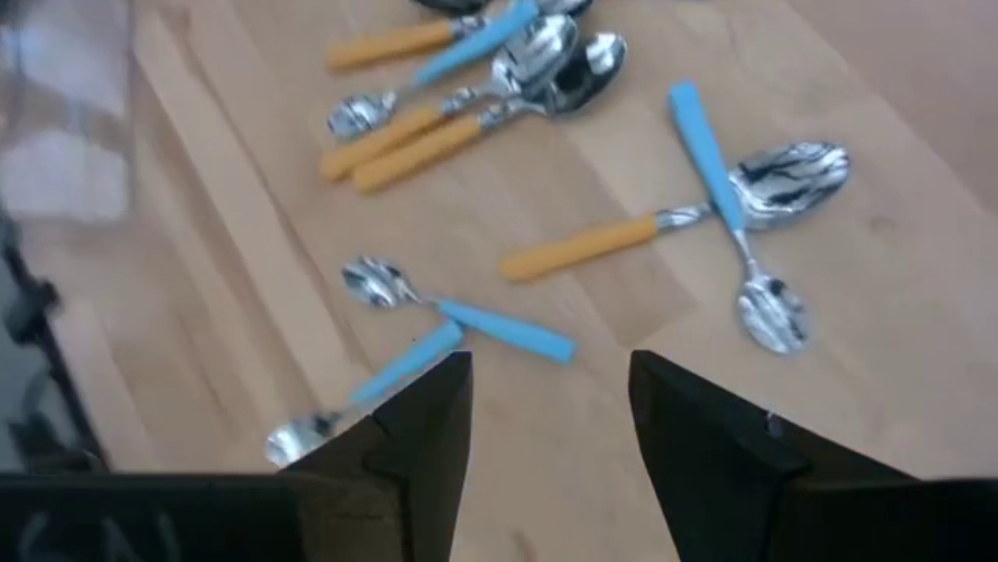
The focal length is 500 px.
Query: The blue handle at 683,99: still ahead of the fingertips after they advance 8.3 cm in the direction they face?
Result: Yep.
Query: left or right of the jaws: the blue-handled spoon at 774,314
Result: Right.
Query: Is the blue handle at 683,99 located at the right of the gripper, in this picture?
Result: Yep.
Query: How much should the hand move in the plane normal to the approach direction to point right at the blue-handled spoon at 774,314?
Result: Right 5.1 in, then down 2.0 in.
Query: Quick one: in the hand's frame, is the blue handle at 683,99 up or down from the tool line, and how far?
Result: Up 2.1 in.
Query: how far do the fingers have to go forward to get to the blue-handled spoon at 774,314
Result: 5.6 in.
